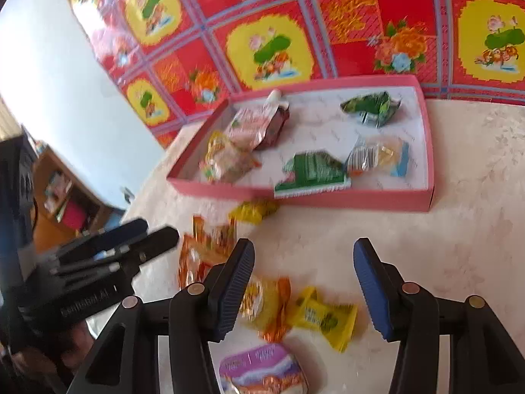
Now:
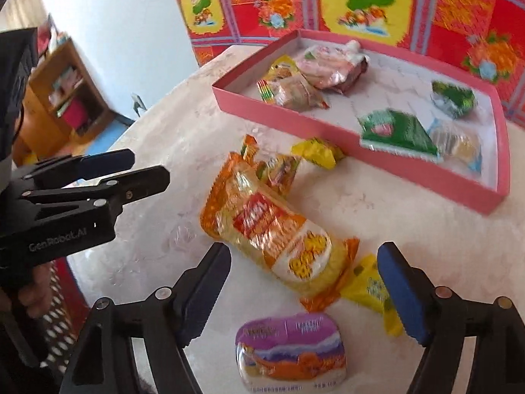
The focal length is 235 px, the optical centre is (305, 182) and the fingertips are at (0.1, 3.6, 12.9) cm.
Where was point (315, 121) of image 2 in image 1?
[242, 188]
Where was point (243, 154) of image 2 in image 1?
[194, 232]
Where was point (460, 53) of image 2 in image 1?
[368, 60]
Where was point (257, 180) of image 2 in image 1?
[205, 250]
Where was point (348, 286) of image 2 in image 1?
[293, 316]
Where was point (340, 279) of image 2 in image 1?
[280, 313]
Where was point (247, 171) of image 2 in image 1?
[196, 245]
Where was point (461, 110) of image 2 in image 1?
[380, 117]
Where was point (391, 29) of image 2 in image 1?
[299, 67]
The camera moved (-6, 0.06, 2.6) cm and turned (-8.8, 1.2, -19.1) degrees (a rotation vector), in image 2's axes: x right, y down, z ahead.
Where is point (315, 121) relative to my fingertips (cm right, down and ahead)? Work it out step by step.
Match in image 1: (242, 188)
Lens distortion: small
With the camera's turn undone = (242, 188) rotated by (8.8, -1.2, 19.1) degrees = (243, 130)
Disparity in x = 243 − 315 = -72 px
Pixels from centre = 243 − 305 = -62 px
Depth = (focal length × move right − pixels from centre × move ahead) ÷ disparity = (235 × (-6) − (-62) × 2.6) ÷ (-72) = (-1410 − (-161.2)) ÷ (-72) = -1248.8 ÷ (-72) = 17.3 cm
Right of the camera = (x − centre x) × depth ÷ focal length = (315 − 305) × 17.3 ÷ 235 = 0.7 cm
Down from the camera = (y − centre y) × depth ÷ focal length = (121 − 182) × 17.3 ÷ 235 = -4.5 cm
Offset = (right, down, depth) − fingertips = (0.7, -4.5, 17.3) − (0.1, 3.6, 12.9) = (0.6, -8.1, 4.4) cm
Between the fingers? no
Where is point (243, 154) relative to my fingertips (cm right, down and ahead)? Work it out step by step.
Match in image 1: (194, 232)
Lens distortion: too large to triangulate
Estimated depth ≈ 15.7 cm
Right of the camera ≈ -4.3 cm
Down from the camera ≈ -1.9 cm
Offset = (right, down, depth) − fingertips = (-4.3, -1.9, 15.7) − (0.1, 3.6, 12.9) = (-4.4, -5.5, 2.8) cm
Between the fingers? no
